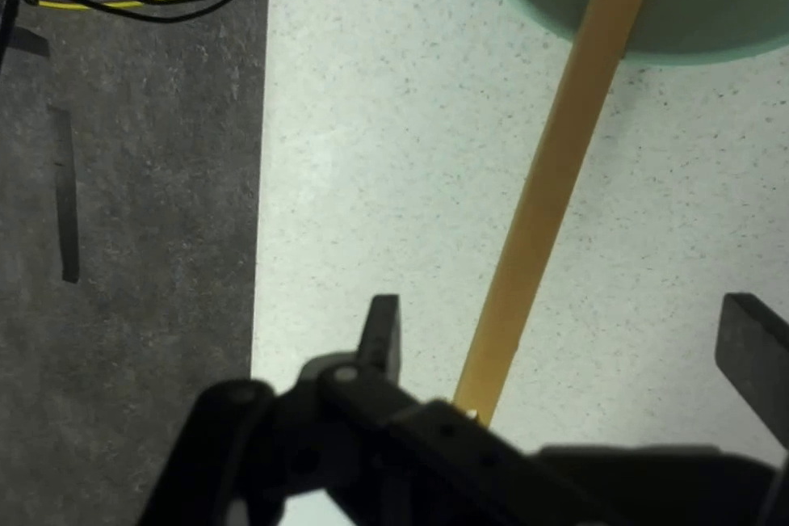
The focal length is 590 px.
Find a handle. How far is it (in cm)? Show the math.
Pixel: (541, 204)
Opposite edges: (529, 169), (574, 186)
Size in pixels = √((574 - 529)² + (186 - 169)²) = 48 px
Physical size ≈ 1.5 cm
Distance = focal length · physical size / size in pixels = 590 · 1.5 / 48 = 18.4 cm
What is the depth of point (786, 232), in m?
0.322
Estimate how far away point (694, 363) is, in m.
0.376
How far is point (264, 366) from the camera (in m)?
0.416
